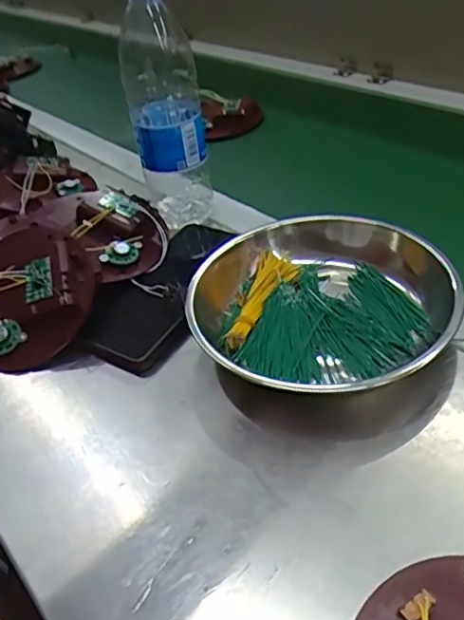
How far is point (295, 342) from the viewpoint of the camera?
0.401m

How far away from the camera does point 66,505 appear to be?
0.344m

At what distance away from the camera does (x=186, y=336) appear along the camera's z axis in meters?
0.434

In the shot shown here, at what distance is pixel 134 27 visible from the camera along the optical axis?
0.445 metres

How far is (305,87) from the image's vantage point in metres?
0.695

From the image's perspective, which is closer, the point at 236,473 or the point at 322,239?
the point at 236,473

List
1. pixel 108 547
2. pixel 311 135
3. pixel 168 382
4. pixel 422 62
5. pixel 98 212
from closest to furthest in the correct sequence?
1. pixel 108 547
2. pixel 168 382
3. pixel 98 212
4. pixel 311 135
5. pixel 422 62

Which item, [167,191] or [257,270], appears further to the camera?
[167,191]

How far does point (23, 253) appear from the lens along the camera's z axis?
45.8cm

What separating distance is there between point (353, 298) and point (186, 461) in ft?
0.594

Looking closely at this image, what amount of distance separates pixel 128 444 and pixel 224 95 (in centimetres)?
53.6

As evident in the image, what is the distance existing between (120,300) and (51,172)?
24.5 centimetres

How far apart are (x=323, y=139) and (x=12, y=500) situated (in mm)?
622

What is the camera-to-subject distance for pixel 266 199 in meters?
0.852

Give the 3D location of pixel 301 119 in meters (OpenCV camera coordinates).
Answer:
(0.091, -0.251, 0.740)

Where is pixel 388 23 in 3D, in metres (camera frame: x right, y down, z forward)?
(0.242, -0.443, 0.869)

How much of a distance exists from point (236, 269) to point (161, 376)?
10.6 cm

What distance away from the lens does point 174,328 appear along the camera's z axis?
429mm

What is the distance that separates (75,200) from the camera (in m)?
0.515

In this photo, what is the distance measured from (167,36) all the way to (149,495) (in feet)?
1.176

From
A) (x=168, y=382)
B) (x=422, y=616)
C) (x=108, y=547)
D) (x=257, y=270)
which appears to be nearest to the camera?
(x=422, y=616)

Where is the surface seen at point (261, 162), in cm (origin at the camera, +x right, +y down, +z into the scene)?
(4.1, -20.4, 78.2)

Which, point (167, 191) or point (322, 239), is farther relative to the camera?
point (167, 191)
